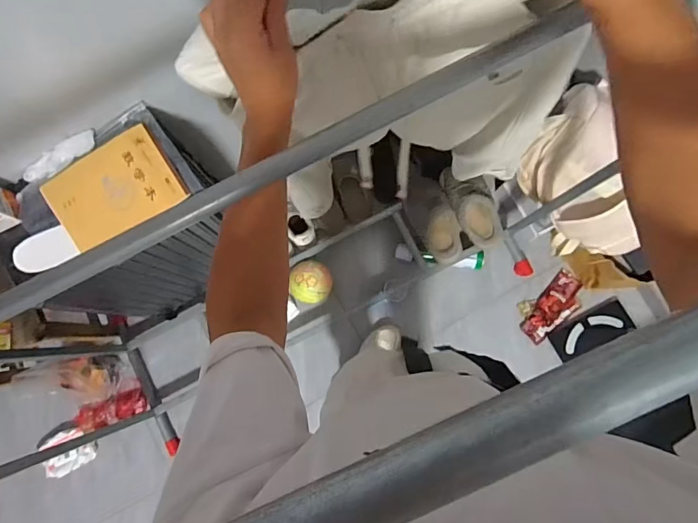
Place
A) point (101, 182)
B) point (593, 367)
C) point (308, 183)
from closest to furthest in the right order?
1. point (593, 367)
2. point (101, 182)
3. point (308, 183)

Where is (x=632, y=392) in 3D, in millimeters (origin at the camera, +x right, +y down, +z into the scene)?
(110, 52, 184)

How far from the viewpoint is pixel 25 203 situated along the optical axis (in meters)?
0.92

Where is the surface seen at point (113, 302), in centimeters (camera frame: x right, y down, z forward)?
(-74.0, 12.9, 134.5)

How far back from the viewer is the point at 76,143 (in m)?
0.93

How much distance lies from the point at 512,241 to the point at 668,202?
1.30 m

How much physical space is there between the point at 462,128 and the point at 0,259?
1020 millimetres

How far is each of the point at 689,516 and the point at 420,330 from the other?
1.36m

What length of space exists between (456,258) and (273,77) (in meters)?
1.18

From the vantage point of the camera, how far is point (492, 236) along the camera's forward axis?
1.51 metres

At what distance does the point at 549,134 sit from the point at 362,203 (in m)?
0.60

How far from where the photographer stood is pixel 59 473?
1.50m

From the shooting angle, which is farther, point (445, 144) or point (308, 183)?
point (308, 183)

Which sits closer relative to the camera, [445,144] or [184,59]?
[184,59]

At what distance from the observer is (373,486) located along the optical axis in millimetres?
185

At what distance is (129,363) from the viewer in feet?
5.17

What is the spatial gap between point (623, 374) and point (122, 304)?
4.774 ft

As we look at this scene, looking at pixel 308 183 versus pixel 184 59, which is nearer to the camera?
pixel 184 59

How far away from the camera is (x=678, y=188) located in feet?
1.09

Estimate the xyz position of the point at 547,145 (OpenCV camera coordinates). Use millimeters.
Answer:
(519, -306, 1257)

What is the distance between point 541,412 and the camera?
18.8cm

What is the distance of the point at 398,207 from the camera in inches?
61.26

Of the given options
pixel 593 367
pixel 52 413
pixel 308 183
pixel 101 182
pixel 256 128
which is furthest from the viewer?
pixel 52 413
